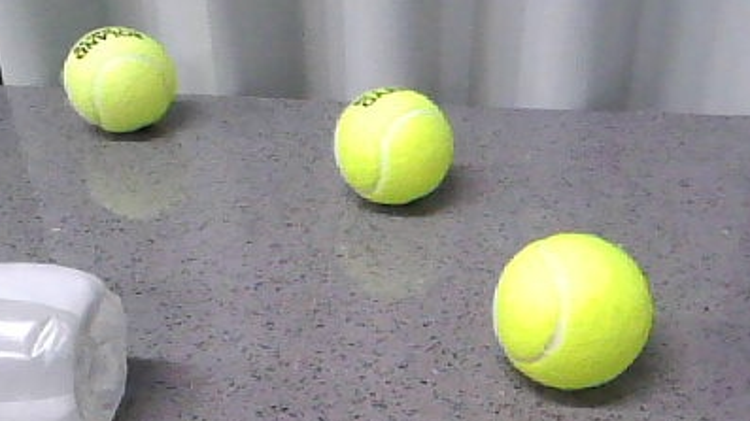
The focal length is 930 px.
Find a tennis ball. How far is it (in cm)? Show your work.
Pixel: (571, 295)
Opposite edges: (494, 310), (652, 310)
Size in pixels = 652 − 494 = 158 px
Actual size ≈ 6.5 cm
Depth = focal length × actual size / size in pixels = 930 × 6.5 / 158 = 38.3 cm
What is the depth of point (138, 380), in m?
0.406
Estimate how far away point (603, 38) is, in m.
0.652
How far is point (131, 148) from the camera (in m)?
0.604
